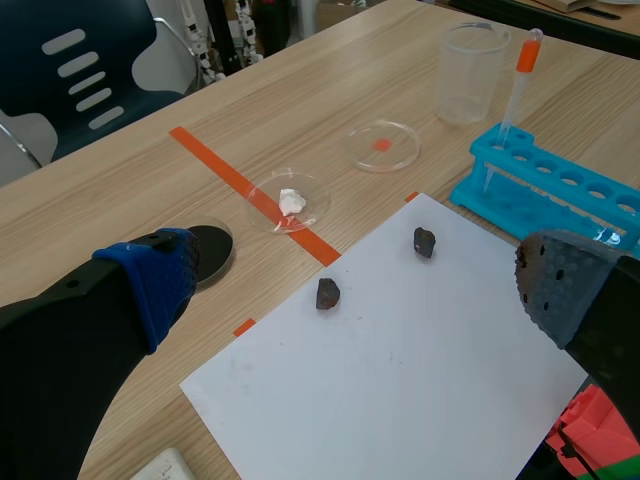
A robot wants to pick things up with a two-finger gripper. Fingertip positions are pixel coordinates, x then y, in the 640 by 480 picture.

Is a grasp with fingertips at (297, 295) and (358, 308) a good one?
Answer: Yes

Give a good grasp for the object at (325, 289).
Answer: [[307, 293], [351, 301]]

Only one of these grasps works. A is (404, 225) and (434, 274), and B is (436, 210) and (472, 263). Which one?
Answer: A

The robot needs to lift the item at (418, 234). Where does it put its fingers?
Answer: [[402, 247], [445, 247]]

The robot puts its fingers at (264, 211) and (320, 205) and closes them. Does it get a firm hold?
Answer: Yes

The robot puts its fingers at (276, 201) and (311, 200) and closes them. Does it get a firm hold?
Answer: Yes

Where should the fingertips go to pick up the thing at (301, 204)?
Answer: [[271, 205], [314, 205]]

